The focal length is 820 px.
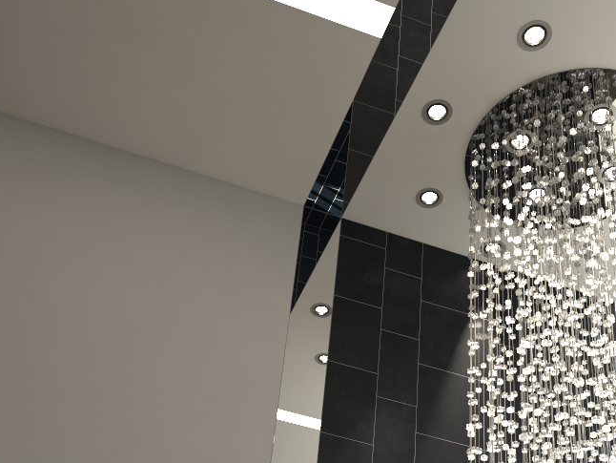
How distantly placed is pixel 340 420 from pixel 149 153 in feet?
7.70

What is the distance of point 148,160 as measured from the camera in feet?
20.1

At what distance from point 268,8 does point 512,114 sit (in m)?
1.58

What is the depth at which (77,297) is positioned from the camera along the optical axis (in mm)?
5203

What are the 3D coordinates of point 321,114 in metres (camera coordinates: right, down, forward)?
(0.08, -0.72, 5.77)

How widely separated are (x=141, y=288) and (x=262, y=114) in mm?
1395

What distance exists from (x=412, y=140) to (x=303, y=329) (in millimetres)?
1421

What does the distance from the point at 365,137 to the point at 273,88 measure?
0.70 m

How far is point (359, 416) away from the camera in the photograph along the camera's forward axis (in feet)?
17.4

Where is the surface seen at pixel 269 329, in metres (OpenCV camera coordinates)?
(-0.25, 0.63, 5.53)

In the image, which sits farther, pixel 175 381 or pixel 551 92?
pixel 551 92

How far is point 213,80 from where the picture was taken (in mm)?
5661

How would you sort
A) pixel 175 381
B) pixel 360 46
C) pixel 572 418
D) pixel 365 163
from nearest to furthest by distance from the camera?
pixel 572 418 → pixel 175 381 → pixel 360 46 → pixel 365 163

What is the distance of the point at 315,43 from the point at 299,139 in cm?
71

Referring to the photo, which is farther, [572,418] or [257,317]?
[257,317]

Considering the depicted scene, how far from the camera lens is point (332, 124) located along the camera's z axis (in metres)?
5.82

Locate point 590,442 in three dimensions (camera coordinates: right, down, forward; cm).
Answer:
(162, 117, 464)

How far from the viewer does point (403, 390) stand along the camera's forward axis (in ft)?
18.3

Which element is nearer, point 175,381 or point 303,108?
point 175,381

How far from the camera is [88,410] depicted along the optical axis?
15.5 ft

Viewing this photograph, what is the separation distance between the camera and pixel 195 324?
5.37 metres

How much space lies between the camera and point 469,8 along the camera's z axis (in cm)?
519

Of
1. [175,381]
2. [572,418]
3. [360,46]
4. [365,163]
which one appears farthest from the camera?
[365,163]
